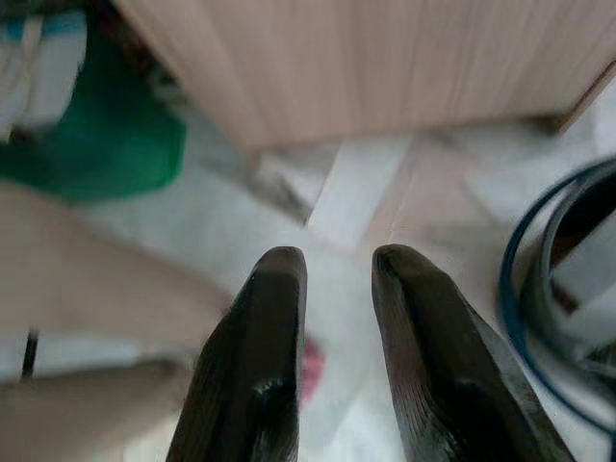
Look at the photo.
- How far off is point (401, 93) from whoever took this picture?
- The distance from the camera to point (401, 93) is 55.4 centimetres.
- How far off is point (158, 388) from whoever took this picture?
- The distance from the camera to point (158, 388) is 50.6 centimetres.
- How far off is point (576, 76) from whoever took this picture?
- The distance from the camera to point (576, 76) is 53.2 centimetres.
